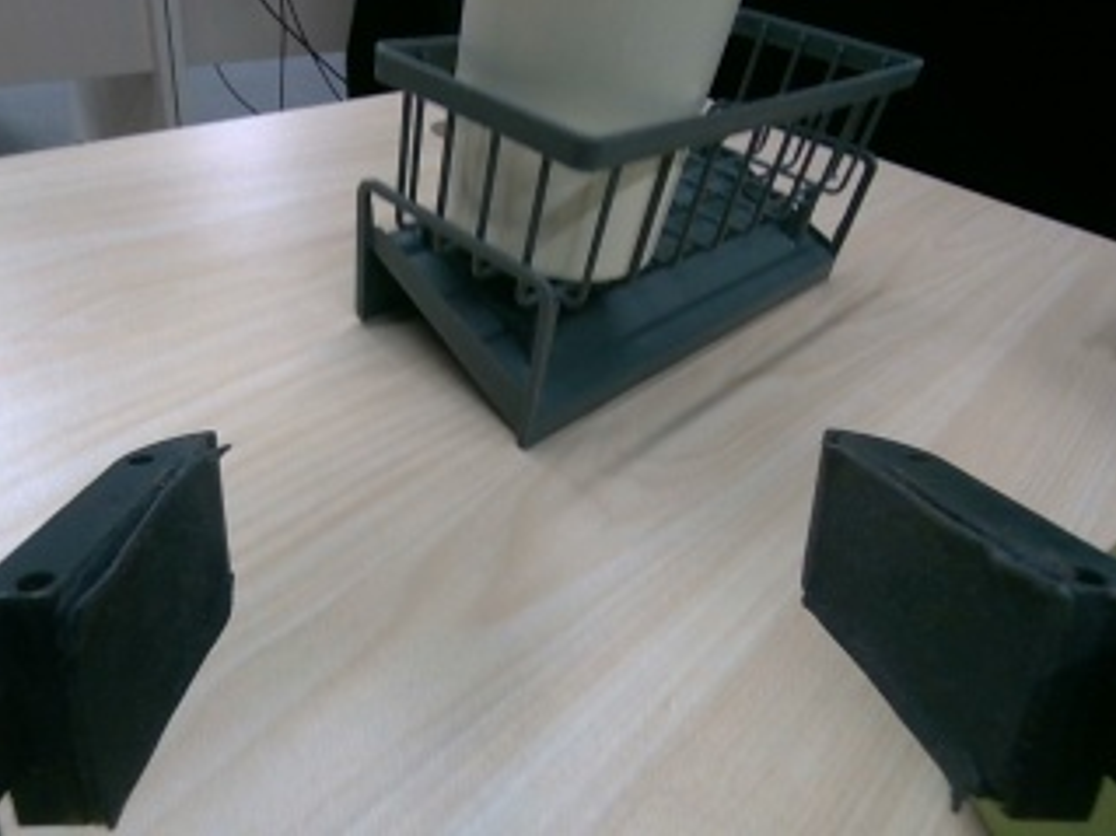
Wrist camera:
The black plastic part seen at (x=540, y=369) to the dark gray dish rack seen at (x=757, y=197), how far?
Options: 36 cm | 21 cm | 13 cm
21 cm
